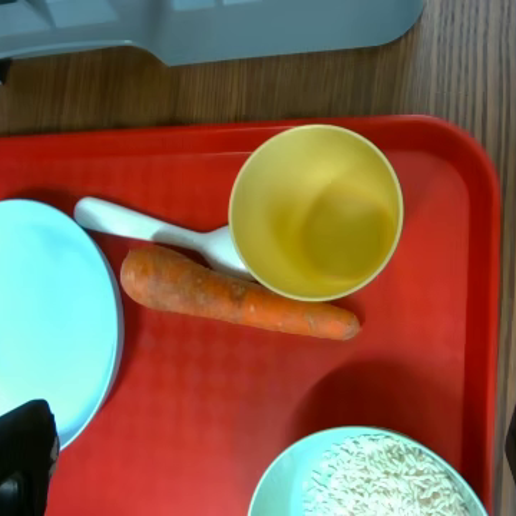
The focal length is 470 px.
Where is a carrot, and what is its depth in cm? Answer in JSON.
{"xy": [168, 284], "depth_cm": 26.9}
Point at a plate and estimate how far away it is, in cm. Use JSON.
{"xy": [16, 323], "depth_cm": 33.9}
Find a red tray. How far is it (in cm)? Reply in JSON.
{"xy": [225, 389], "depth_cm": 29.3}
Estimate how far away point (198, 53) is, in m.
0.309
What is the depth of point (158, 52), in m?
0.310
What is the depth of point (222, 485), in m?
0.289
